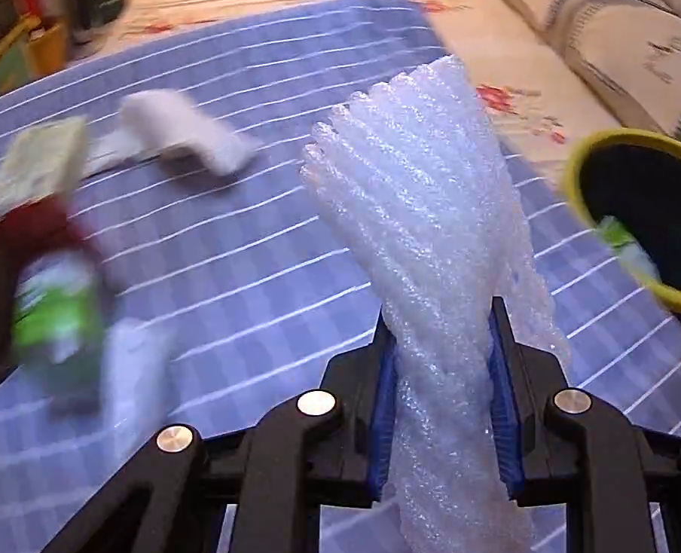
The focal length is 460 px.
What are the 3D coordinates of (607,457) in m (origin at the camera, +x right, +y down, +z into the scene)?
(0.037, 0.028, 0.056)

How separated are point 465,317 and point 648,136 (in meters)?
0.446

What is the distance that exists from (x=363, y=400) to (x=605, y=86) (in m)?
1.429

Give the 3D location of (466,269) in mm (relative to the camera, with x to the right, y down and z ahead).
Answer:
(30, -1, 107)

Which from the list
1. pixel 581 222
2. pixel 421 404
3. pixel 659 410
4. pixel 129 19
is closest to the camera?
pixel 421 404

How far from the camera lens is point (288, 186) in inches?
12.04

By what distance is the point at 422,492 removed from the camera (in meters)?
0.107

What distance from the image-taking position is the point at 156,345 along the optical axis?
0.241 meters

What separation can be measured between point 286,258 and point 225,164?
3.35 inches

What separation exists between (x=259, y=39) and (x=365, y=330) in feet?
1.016

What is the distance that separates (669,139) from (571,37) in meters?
1.139

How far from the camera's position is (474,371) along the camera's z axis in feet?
0.323

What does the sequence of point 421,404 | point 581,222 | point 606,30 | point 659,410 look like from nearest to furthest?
point 421,404 → point 659,410 → point 581,222 → point 606,30

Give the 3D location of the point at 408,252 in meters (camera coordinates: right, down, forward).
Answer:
(0.016, -0.005, 0.107)

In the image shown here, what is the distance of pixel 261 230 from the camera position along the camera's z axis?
285 mm

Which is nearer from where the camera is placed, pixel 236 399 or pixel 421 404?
pixel 421 404

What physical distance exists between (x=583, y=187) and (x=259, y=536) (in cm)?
46.8

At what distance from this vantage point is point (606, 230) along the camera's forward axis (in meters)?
0.456

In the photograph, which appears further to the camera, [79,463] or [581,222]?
[581,222]

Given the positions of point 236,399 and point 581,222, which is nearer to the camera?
point 236,399

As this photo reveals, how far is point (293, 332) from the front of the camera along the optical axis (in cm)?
24.5

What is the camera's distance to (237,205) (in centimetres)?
29.7

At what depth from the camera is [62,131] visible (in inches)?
12.03
